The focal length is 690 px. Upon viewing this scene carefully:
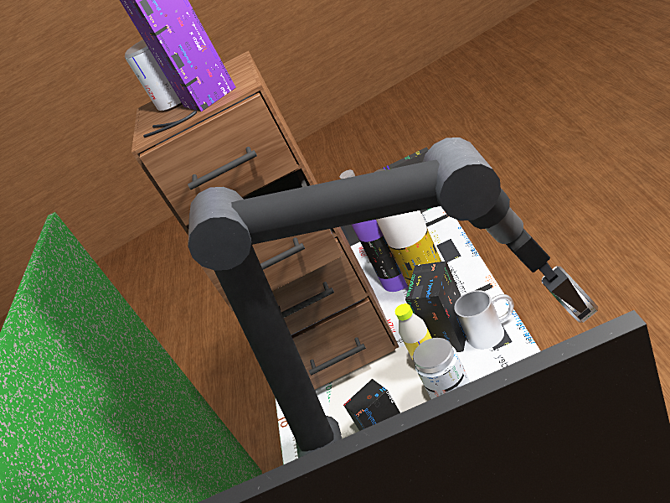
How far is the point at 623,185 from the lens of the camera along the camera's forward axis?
2.499m

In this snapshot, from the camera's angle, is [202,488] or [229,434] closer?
[202,488]

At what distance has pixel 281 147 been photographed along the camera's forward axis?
112.5cm

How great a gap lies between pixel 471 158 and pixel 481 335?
569 millimetres

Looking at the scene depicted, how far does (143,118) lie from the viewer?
1.207 metres

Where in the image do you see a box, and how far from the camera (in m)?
[371, 405], 1.211 m

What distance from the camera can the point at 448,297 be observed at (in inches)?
50.71

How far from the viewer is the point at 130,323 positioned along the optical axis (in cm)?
172.8

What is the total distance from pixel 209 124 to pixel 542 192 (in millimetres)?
1876

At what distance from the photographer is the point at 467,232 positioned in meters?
2.669

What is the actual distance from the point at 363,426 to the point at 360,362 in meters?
0.192

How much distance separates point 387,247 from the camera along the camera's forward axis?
1.480 meters

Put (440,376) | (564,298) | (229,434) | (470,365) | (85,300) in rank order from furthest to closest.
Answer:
1. (229,434)
2. (85,300)
3. (470,365)
4. (440,376)
5. (564,298)

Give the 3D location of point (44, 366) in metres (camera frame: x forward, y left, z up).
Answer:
(1.286, 0.541, -0.215)

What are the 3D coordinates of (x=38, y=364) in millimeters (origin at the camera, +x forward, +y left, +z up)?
(1272, 546, -208)

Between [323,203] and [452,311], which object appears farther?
[452,311]

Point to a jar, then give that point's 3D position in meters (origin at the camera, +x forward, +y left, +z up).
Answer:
(439, 366), at (1.168, -0.177, -0.195)

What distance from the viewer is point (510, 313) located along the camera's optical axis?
130.8 centimetres

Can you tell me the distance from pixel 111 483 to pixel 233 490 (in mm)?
814

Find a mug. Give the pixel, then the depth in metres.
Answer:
[485, 323], 1.267 metres
